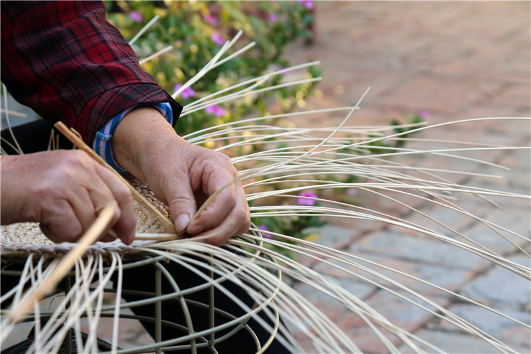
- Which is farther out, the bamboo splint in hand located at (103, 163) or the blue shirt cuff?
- The blue shirt cuff.
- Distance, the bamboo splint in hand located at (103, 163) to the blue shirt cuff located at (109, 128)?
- 142 millimeters.
